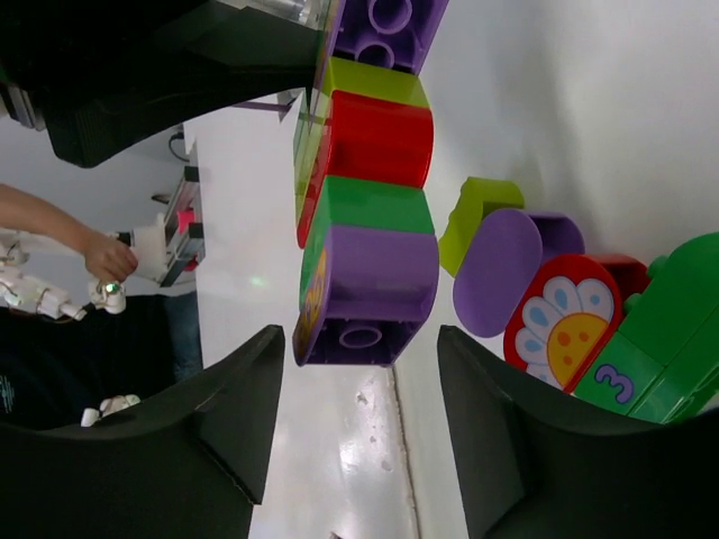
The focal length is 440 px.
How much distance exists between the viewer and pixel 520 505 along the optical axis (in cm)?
7.3

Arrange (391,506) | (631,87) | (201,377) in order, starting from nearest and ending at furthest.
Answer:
(201,377)
(631,87)
(391,506)

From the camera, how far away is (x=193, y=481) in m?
0.071

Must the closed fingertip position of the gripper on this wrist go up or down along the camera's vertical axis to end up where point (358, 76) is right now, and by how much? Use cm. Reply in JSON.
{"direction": "up", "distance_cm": 8.2}

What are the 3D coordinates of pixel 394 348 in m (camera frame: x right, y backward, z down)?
(0.008, -0.139, 0.023)

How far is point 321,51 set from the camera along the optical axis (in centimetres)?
15.2

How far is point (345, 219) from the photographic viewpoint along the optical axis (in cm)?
11.9

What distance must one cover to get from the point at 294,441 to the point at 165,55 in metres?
0.412

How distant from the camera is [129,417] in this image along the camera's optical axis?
77mm

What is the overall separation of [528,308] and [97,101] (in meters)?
0.169

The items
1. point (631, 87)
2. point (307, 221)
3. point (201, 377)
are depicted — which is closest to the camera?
point (201, 377)

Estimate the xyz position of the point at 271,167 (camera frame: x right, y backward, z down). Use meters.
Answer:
(-0.109, -0.499, -0.121)

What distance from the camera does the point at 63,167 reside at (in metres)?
1.420

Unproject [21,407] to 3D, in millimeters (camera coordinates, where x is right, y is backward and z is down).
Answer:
(-650, -822, 249)

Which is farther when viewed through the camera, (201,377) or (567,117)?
(567,117)

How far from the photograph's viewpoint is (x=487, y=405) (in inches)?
3.59

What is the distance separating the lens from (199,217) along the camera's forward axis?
0.811m

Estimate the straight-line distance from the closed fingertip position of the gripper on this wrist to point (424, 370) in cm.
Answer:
15.4

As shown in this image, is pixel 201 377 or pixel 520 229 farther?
pixel 520 229

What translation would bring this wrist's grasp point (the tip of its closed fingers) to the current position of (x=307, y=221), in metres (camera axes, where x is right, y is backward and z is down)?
(-0.018, -0.006, -0.040)

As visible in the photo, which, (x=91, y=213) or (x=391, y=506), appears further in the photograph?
(x=91, y=213)

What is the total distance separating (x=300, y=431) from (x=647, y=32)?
0.422 meters

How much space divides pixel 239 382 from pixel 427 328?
0.203 meters

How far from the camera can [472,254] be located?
0.211 meters

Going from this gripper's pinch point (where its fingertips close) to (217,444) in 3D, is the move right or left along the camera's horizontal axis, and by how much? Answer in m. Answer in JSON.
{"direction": "left", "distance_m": 0.025}

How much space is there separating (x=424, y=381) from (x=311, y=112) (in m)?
0.193

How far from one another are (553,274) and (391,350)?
77 millimetres
